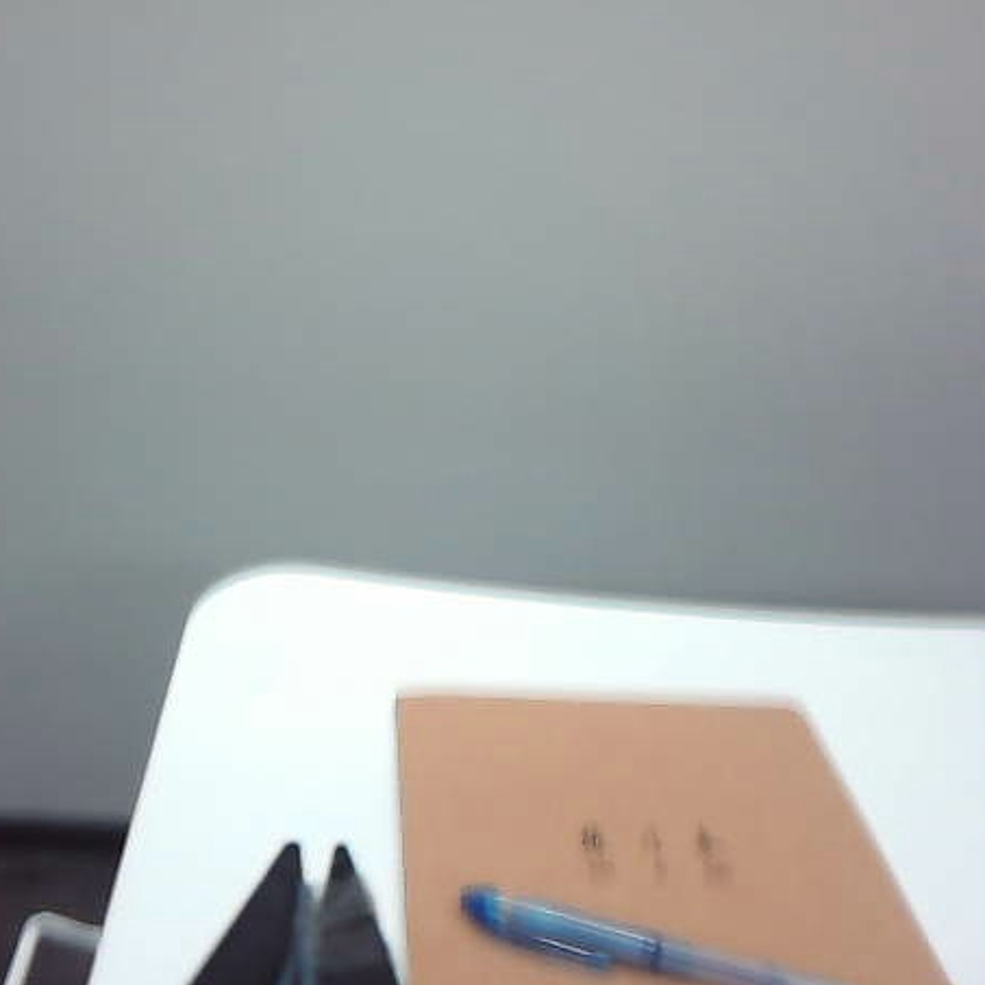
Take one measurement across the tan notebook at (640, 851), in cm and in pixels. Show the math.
True span ≈ 17.9 cm
Endpoints: (405, 851), (877, 851)
Span in the image = 877 - 405 = 472 px
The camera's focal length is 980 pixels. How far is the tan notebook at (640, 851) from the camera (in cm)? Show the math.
Depth = focal length · true span / span in the image = 980 · 17.9 / 472 = 37.2 cm
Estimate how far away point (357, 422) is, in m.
0.84
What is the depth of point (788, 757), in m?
0.41
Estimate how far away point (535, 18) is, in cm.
67.3
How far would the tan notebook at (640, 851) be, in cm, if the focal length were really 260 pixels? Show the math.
Depth = focal length · true span / span in the image = 260 · 17.9 / 472 = 9.9 cm
